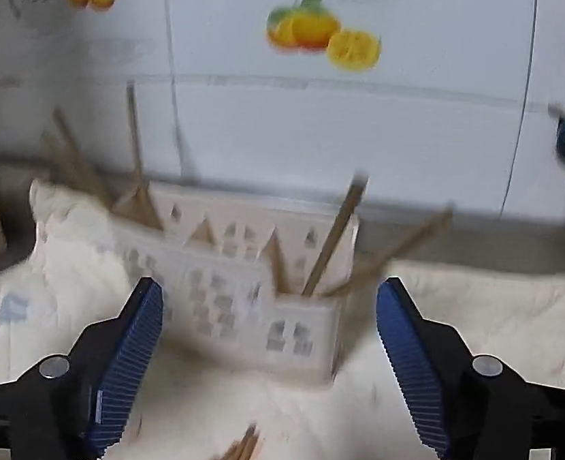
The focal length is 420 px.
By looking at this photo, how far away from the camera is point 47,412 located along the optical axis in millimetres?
62

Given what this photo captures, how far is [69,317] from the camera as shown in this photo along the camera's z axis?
1.331 feet

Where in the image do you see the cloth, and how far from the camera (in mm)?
(506,329), 369 mm

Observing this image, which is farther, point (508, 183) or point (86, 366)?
point (508, 183)

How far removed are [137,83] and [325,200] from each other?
226mm

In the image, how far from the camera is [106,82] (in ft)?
1.322

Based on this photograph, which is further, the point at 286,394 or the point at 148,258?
the point at 286,394

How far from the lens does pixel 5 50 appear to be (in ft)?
1.359

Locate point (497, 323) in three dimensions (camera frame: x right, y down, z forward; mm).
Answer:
(212, 97, 372)

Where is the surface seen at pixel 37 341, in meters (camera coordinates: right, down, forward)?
(-0.252, 0.123, 0.374)

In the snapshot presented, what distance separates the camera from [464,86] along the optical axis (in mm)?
315

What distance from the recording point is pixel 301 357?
33.0 cm

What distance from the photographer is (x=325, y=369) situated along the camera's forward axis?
1.106 ft

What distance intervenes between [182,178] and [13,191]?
27.6 cm

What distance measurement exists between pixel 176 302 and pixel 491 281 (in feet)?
0.951

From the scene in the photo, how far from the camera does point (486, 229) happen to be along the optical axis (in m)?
0.356

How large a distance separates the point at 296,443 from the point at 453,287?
20.4 cm

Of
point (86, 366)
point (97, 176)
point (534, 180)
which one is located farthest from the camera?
point (97, 176)
